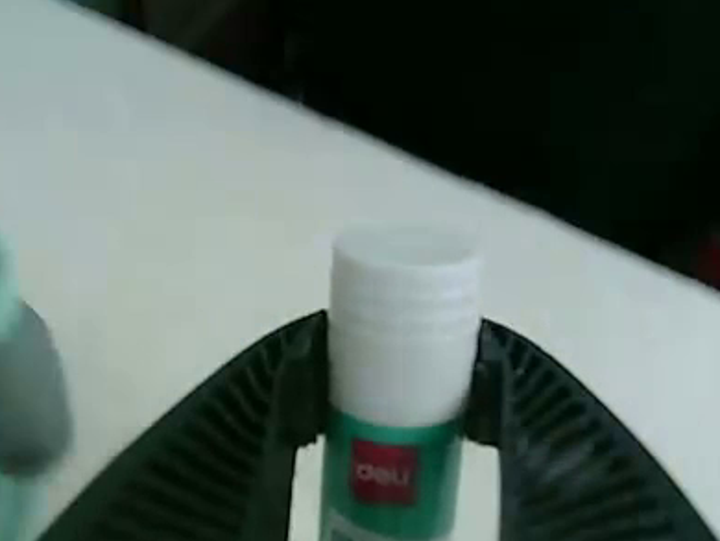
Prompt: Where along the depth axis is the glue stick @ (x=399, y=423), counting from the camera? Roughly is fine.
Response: Approximately 0.12 m.

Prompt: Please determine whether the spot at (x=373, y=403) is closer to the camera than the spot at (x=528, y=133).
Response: yes

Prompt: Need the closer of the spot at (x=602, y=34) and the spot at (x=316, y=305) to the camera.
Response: It's the spot at (x=316, y=305).

